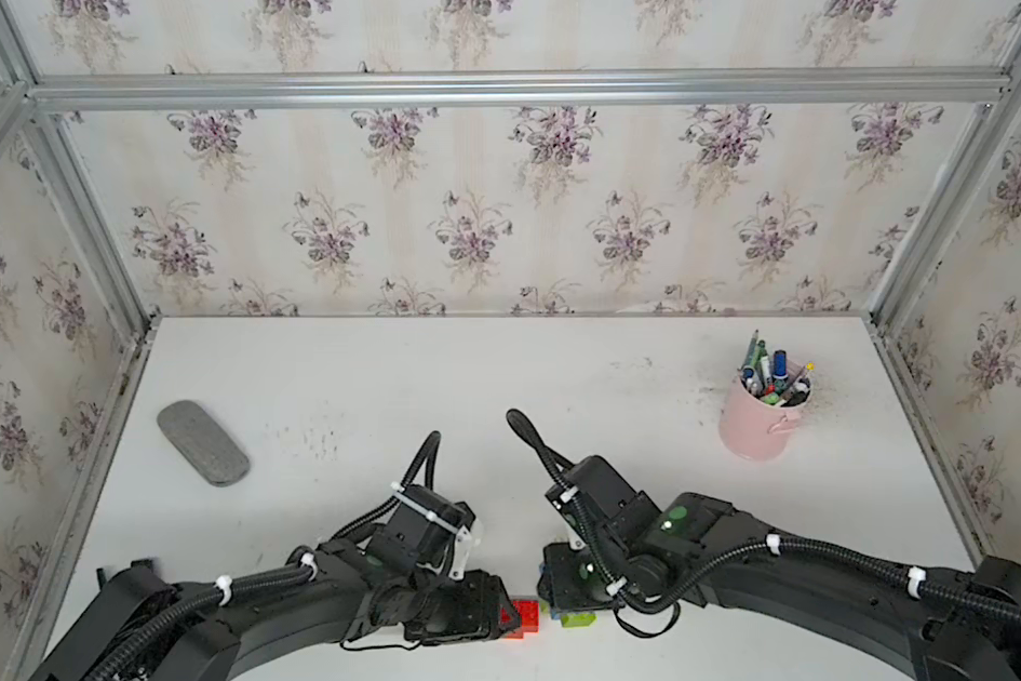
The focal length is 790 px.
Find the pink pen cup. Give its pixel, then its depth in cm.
(761, 406), 97.9 cm
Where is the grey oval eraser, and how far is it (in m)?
(198, 436), 1.040 m
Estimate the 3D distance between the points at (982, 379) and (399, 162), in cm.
83.7
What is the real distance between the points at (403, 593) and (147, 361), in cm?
68.8
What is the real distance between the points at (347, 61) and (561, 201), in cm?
34.3
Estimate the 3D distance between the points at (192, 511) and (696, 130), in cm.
82.0
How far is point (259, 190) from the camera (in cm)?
109.3
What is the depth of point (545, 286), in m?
1.229
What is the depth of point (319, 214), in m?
1.125
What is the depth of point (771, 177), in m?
1.092
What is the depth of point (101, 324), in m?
1.168
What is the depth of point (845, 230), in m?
1.155
